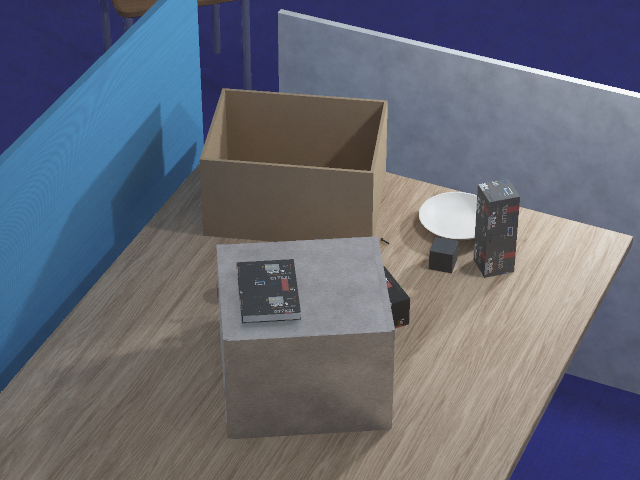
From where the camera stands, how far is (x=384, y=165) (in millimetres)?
4603

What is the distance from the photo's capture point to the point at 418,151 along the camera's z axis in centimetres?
502.7

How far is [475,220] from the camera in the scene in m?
4.52

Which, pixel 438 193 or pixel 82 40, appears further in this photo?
pixel 82 40

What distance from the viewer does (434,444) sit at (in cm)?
391.9

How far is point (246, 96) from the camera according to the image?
4.58 meters

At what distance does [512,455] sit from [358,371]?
0.36 meters

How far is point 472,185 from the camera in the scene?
501.6cm

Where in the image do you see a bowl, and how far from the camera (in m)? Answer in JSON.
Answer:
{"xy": [450, 215], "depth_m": 4.534}

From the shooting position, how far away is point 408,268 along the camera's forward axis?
14.371ft

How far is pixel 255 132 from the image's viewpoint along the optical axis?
4636mm

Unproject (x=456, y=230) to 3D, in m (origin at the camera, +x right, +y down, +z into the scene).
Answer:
(0.322, -0.022, 4.488)

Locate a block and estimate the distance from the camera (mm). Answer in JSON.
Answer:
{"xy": [443, 255], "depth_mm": 4340}

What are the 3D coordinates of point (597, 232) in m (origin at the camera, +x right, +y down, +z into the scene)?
(0.655, -0.018, 4.488)

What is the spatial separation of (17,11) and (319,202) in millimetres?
2743

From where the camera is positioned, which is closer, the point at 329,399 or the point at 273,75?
the point at 329,399

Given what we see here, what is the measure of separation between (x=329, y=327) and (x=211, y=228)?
29.25 inches

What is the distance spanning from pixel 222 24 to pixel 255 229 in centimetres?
239.5

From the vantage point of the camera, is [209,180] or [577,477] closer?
[209,180]
